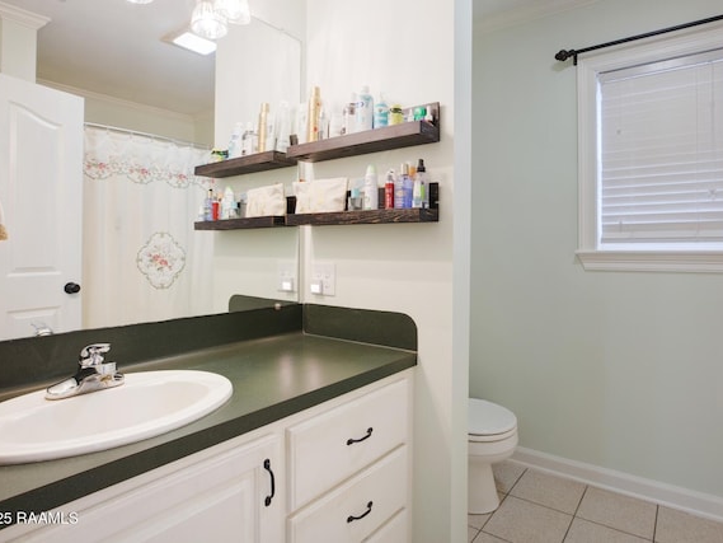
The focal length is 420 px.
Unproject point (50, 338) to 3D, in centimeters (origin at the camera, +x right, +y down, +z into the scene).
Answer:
(-80, 17, 111)

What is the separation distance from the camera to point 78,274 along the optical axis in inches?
46.7

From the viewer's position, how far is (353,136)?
142 cm

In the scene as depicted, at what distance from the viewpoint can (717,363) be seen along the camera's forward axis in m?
1.88

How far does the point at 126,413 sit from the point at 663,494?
235 centimetres

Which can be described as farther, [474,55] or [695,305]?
[474,55]

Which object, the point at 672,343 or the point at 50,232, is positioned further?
the point at 672,343

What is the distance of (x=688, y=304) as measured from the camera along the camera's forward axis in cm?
194

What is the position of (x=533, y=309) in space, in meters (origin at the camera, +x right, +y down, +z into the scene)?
(0.97, 0.22, 2.36)

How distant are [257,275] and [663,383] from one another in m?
1.97

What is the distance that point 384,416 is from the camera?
4.24 ft

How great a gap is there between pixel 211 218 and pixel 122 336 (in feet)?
1.69

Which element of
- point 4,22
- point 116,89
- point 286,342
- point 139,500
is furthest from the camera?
point 286,342

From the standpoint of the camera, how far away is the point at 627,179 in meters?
2.11

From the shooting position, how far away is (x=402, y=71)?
4.77ft

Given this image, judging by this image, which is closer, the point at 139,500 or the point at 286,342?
the point at 139,500

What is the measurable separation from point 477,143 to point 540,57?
545 mm

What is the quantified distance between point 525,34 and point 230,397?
2.44m

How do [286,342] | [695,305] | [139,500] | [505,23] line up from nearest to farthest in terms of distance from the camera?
[139,500] < [286,342] < [695,305] < [505,23]

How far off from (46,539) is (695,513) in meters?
2.49

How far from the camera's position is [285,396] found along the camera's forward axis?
1.00 m

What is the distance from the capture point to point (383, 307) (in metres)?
1.52

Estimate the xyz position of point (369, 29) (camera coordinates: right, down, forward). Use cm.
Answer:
(3, -88, 154)
